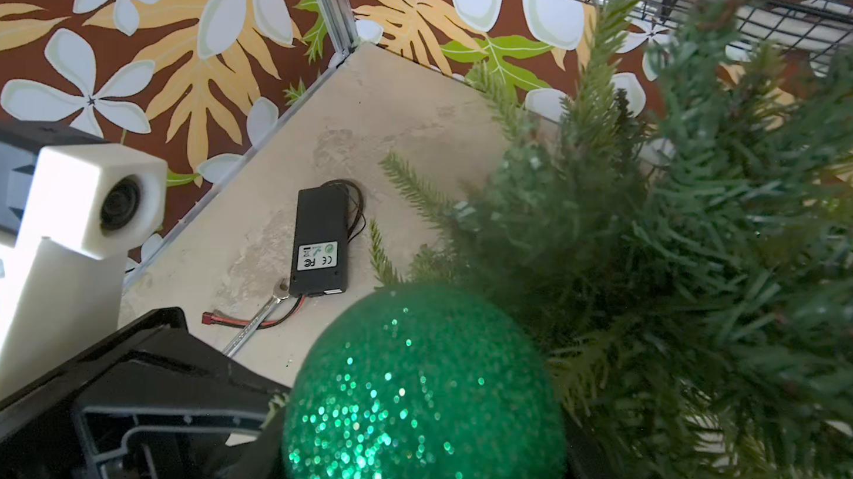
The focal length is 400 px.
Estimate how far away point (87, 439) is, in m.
0.122
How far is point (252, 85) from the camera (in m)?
0.638
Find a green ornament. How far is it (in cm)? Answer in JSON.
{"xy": [421, 390], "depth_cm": 6.5}
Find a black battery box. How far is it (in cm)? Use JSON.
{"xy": [321, 249], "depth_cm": 50.1}
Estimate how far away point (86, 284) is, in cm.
14.2
